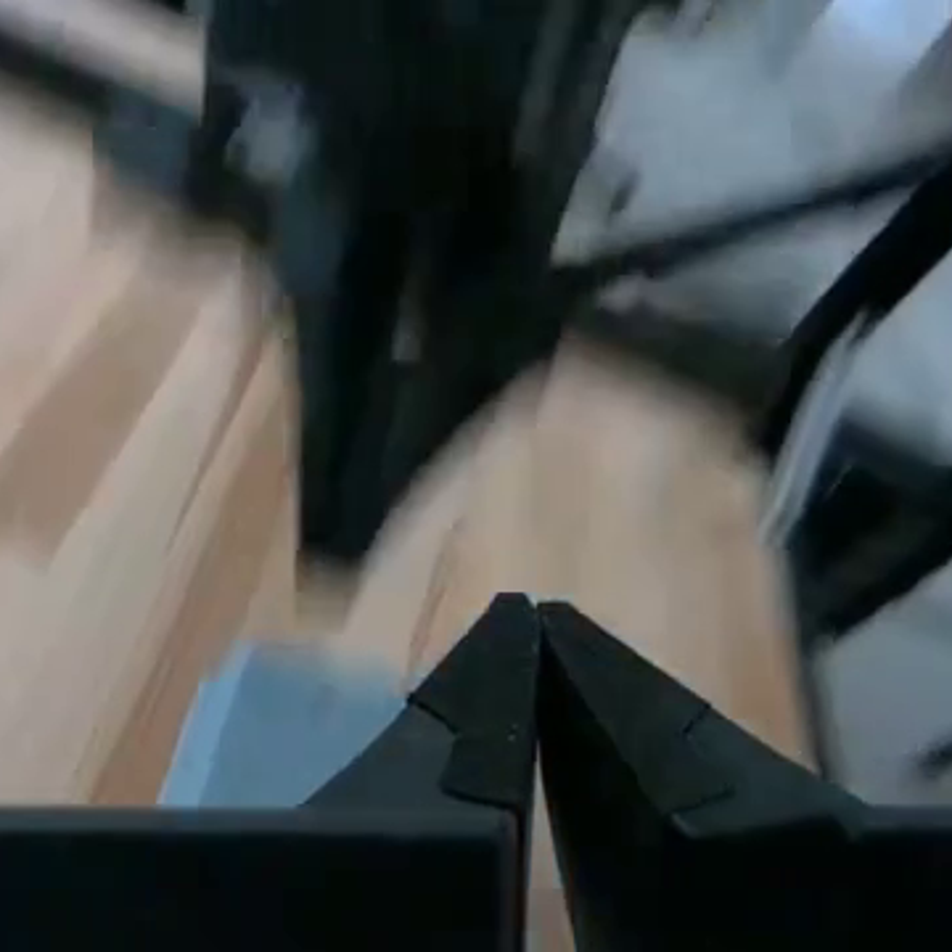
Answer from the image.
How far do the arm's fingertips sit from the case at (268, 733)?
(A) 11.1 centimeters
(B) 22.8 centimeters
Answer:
B
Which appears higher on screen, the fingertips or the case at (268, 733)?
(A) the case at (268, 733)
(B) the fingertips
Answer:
B
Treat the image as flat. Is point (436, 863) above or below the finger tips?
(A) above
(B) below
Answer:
B
